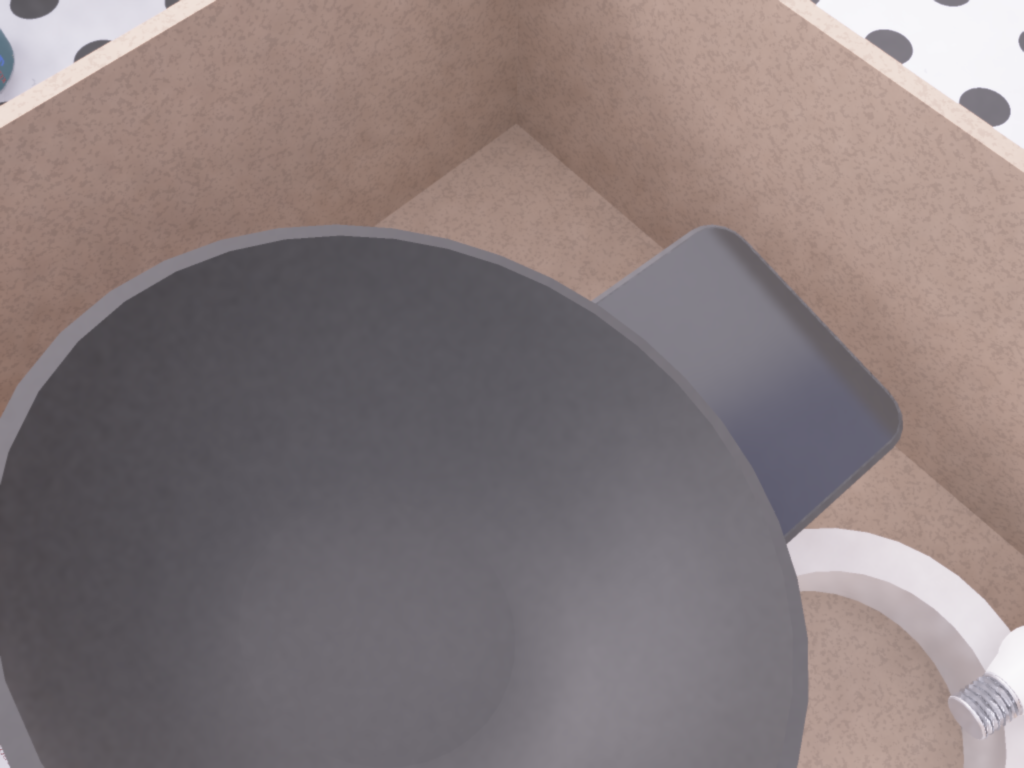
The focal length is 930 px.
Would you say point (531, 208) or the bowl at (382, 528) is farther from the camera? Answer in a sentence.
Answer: Of point (531, 208) and the bowl at (382, 528), the one farther from the camera is point (531, 208).
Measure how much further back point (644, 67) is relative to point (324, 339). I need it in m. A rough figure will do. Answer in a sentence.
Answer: Along the depth axis, point (644, 67) lies beyond point (324, 339) by 0.08 m.
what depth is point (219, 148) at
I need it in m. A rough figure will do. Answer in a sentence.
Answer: Along the camera's viewing axis, point (219, 148) is 0.25 m out.
